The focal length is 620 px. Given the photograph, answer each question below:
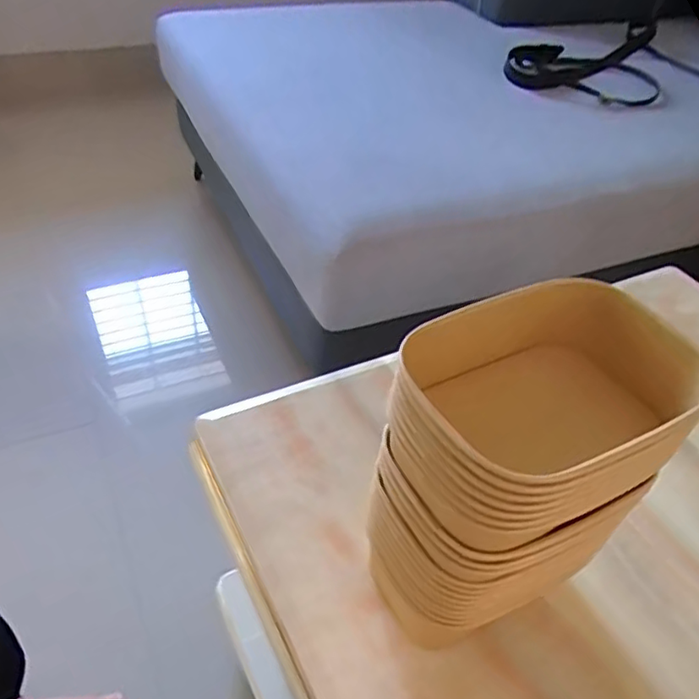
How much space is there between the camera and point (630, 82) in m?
1.340

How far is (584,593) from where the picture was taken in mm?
480

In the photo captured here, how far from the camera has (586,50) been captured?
4.630 feet

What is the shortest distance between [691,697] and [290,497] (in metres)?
0.333

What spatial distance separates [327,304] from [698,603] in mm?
577

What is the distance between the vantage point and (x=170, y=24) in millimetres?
1404

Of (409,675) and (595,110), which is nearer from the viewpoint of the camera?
(409,675)

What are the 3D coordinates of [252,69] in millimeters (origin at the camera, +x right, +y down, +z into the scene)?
(-225, -641, 1455)

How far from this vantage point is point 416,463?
0.339 metres

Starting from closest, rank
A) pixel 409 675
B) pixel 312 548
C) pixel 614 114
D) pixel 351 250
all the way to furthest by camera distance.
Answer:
pixel 409 675, pixel 312 548, pixel 351 250, pixel 614 114

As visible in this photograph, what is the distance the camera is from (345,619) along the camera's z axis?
45.2 cm

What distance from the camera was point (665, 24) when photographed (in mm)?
1544

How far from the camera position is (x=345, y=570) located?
483 millimetres

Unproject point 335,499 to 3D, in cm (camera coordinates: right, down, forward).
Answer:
(-1.3, 13.1, 53.2)

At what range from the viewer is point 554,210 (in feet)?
3.121

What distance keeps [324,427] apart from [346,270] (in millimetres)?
339

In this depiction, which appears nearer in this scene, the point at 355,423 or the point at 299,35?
the point at 355,423

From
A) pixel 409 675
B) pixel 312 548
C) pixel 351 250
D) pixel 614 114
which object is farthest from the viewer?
pixel 614 114

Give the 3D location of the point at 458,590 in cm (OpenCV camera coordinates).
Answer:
(6.5, 14.5, 36.5)

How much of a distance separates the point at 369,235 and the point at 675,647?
590mm

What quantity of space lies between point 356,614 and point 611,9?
1656mm

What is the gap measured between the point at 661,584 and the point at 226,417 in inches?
15.82

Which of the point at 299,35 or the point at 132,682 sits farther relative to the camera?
the point at 299,35
